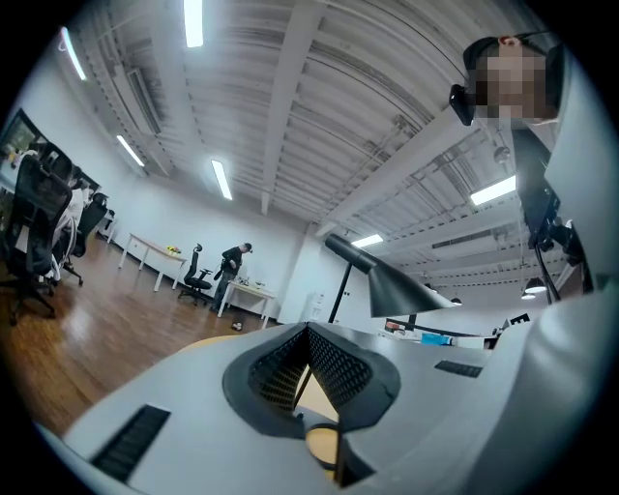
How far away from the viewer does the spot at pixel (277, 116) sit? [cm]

136.6

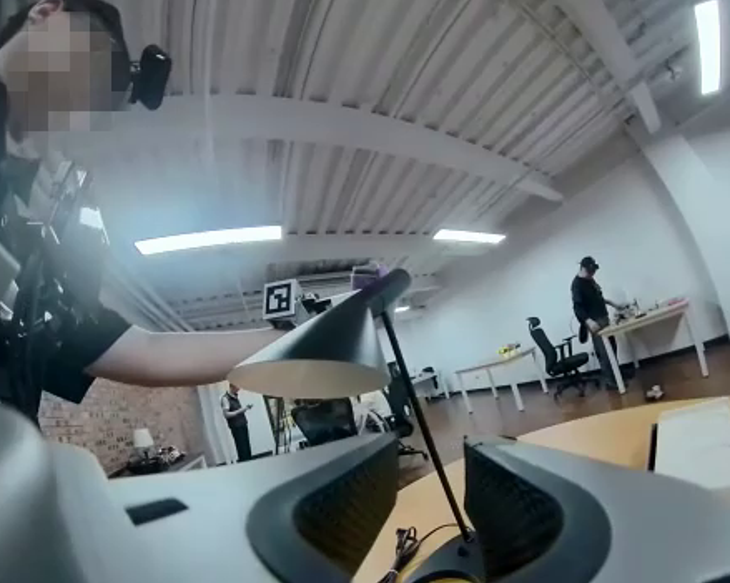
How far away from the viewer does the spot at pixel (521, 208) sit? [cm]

334.4

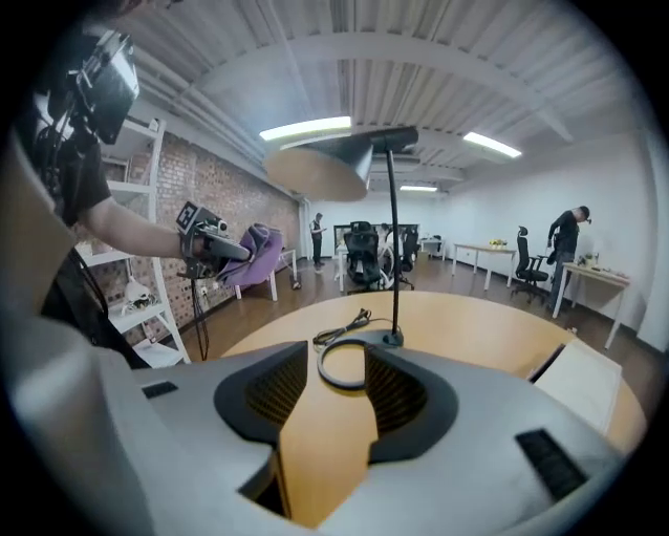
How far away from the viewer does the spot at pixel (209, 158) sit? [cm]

165.6

